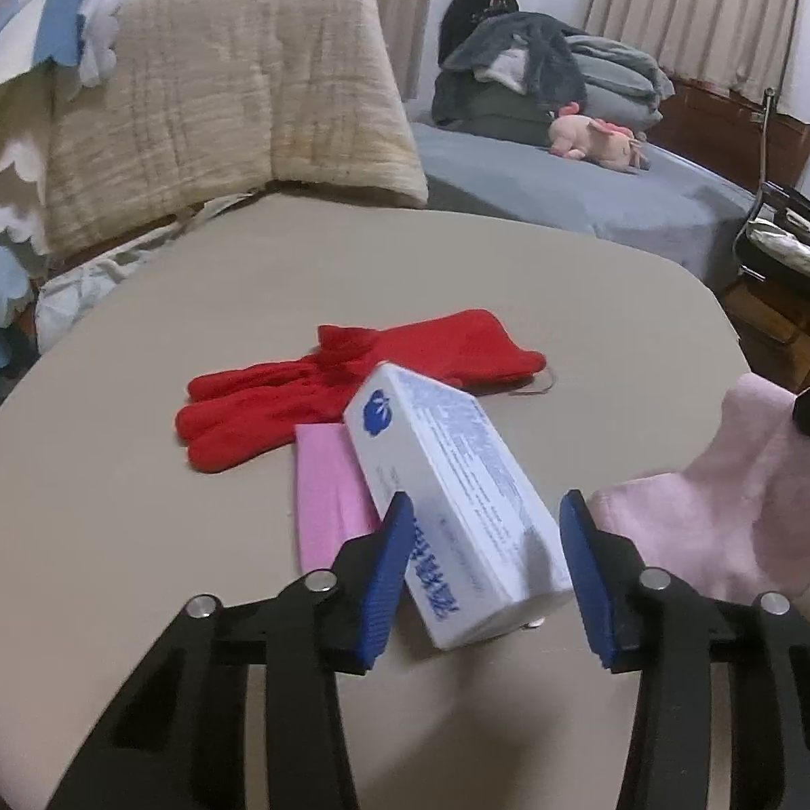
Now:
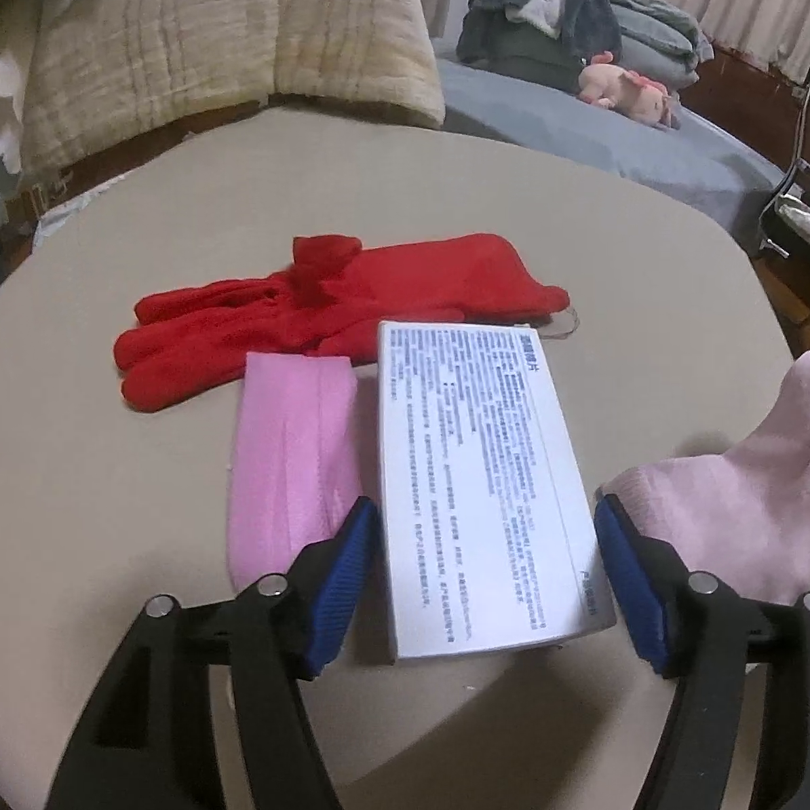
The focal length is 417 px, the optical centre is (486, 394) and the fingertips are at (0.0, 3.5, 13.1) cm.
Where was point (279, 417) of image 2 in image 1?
[331, 472]
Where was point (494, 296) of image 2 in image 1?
[485, 363]
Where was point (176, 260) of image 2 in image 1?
[212, 344]
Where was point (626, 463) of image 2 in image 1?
[599, 490]
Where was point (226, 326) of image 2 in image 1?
[275, 403]
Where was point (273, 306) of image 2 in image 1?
[309, 384]
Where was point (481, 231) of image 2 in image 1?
[470, 308]
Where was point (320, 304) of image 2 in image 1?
[347, 381]
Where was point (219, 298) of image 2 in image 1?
[263, 379]
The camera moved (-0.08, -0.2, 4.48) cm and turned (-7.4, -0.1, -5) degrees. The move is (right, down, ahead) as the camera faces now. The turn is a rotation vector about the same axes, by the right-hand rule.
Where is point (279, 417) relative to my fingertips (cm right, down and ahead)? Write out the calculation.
In image 1: (331, 472)
Lens distortion: too large to triangulate
Depth ≈ 11.6 cm
Right of the camera ≈ -6.4 cm
Down from the camera ≈ 0.7 cm
From the fingertips = (right, down, depth) − fingertips = (-6.4, 0.7, 11.6) − (0.0, 3.5, 13.1) = (-6.4, -2.8, -1.5) cm
If I closed now, would that point be between the fingertips? no
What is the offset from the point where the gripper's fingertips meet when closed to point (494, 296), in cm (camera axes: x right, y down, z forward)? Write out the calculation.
In image 1: (485, 363)
Lens distortion: too large to triangulate
Depth ≈ 18.4 cm
Right of the camera = (x − centre x) × depth / focal length = (494 − 486) × 18.4 / 417 = 0.4 cm
Down from the camera = (y − centre y) × depth / focal length = (296 − 394) × 18.4 / 417 = -4.3 cm
From the fingertips = (right, down, depth) − fingertips = (0.4, -4.3, 18.4) − (0.0, 3.5, 13.1) = (0.4, -7.8, 5.3) cm
If I closed now, would that point be between the fingertips? no
